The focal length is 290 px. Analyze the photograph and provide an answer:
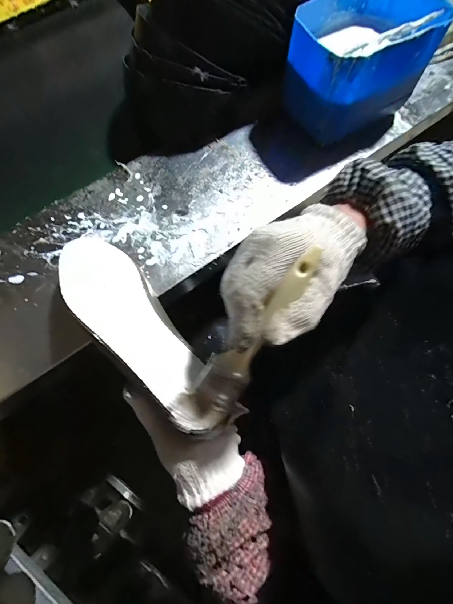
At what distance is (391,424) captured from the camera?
0.691 ft

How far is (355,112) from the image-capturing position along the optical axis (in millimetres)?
397

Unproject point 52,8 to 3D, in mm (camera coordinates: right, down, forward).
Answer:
(-374, -630, 566)

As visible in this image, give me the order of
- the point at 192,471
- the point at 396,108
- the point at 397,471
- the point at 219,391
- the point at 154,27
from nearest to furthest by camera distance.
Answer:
1. the point at 397,471
2. the point at 219,391
3. the point at 192,471
4. the point at 154,27
5. the point at 396,108

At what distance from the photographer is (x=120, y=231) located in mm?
394

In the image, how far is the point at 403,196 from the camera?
0.719ft

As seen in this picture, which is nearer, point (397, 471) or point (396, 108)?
point (397, 471)

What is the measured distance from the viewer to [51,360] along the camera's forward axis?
0.338 m

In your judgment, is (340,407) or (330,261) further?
(340,407)

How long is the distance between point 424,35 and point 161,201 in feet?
1.293

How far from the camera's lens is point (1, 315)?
355 mm

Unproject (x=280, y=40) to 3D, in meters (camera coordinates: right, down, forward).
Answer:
(0.072, -0.356, 0.370)

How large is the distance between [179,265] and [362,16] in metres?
0.478

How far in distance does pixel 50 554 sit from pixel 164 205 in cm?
67.1

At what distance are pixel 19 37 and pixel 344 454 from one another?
3.041ft

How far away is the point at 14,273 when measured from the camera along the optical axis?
0.373 metres

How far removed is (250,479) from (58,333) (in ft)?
0.896

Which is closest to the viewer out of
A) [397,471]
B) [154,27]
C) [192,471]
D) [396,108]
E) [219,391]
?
[397,471]

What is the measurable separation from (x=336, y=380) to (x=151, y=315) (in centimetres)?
19.0

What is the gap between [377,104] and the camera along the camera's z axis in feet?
1.367

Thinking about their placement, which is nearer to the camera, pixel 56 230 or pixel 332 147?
pixel 56 230

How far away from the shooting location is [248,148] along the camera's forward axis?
44.1 cm

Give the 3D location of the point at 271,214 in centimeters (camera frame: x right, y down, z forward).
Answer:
(6.3, -12.7, 40.6)
